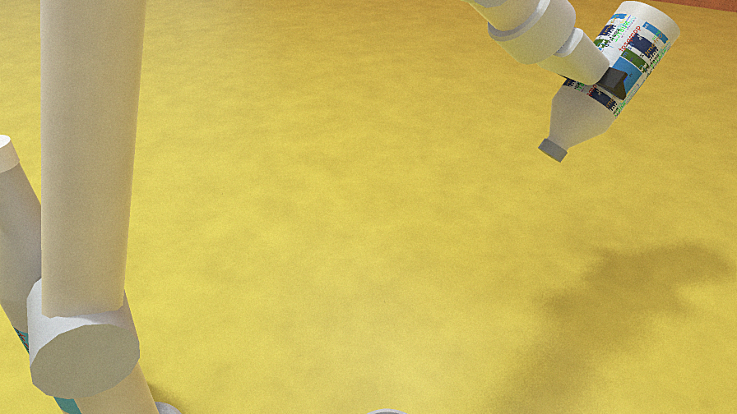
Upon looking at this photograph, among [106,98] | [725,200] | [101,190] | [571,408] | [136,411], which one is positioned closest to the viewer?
[106,98]

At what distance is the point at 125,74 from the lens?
28.2 cm

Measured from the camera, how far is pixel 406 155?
0.97m

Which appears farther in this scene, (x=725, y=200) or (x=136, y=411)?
(x=725, y=200)

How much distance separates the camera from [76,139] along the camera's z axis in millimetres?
282

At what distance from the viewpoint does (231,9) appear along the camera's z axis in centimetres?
197.0

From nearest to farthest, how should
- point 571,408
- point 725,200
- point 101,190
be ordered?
point 101,190 < point 571,408 < point 725,200

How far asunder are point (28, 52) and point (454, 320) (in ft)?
5.17

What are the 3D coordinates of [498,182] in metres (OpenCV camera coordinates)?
(0.228, -0.043, 0.883)

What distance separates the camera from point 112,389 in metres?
0.38

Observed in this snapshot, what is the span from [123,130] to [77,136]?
0.080 feet

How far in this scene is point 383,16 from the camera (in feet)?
6.12

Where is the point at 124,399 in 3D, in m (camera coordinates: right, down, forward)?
(-0.189, 0.150, 0.390)

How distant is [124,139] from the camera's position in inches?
11.80

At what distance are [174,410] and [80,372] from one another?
15.6cm

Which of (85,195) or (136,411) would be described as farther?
(136,411)

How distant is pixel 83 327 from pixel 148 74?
118.7 centimetres

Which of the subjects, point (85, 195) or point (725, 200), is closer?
point (85, 195)

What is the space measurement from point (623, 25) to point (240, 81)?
1.00 m

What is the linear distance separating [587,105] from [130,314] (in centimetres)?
47.2

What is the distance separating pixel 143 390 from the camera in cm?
41.1

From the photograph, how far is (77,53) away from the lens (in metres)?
0.26

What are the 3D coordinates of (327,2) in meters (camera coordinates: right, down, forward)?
(-0.167, -0.838, 2.060)
